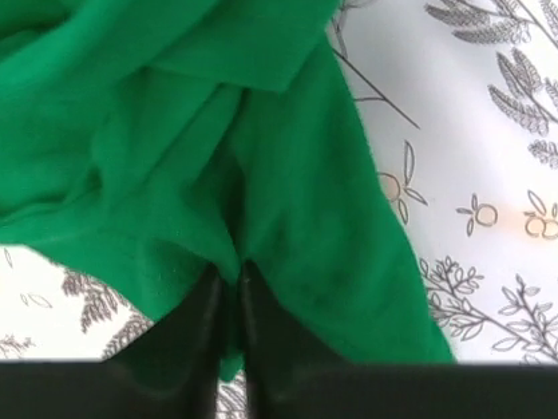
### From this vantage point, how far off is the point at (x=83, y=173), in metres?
~0.135m

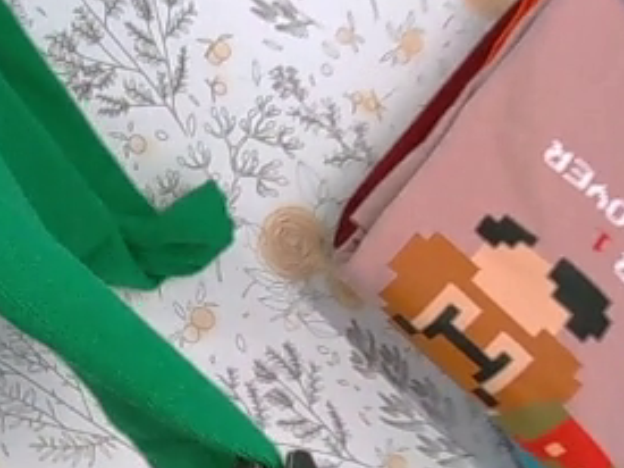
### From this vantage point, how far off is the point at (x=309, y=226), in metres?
~0.489m

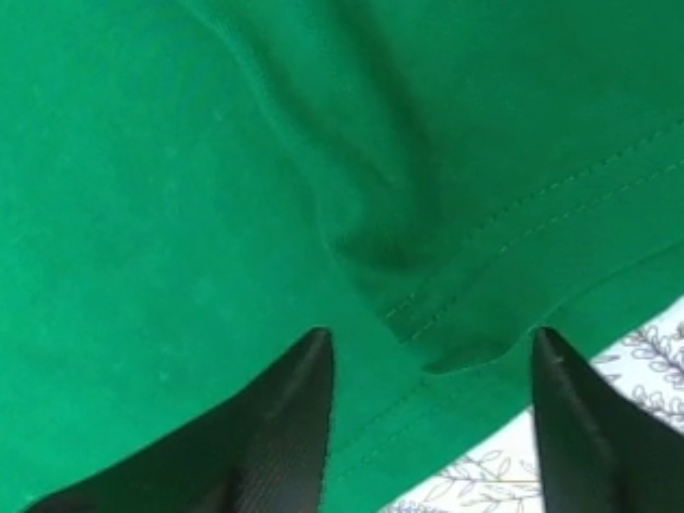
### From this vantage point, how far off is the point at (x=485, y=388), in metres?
~0.179m

